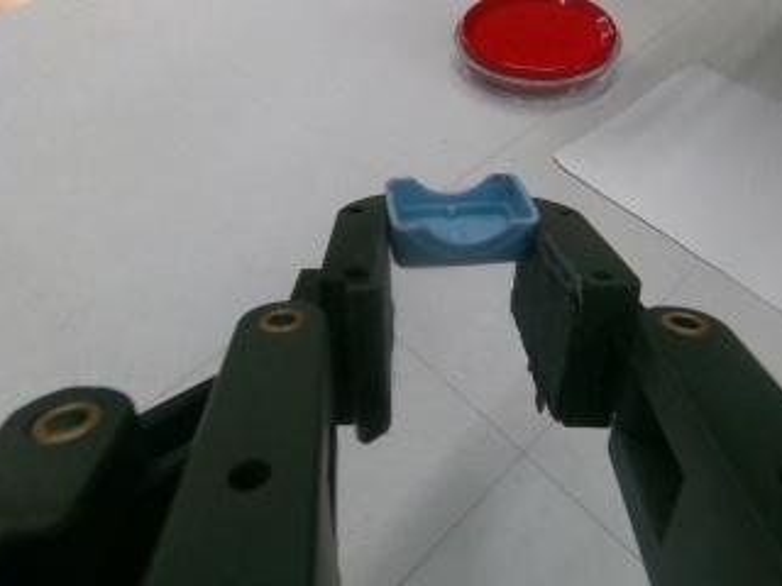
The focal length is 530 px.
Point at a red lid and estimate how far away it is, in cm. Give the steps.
Location: (533, 40)
Opposite edges: (460, 40), (617, 40)
Span in pixels = 617 − 460 = 157 px
Real span ≈ 7.4 cm
Distance from the camera = focal length × real span ÷ span in pixels = 530 × 7.4 ÷ 157 = 25.0 cm
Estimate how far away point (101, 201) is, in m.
0.219
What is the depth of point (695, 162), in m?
0.221
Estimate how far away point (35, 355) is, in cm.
17.8
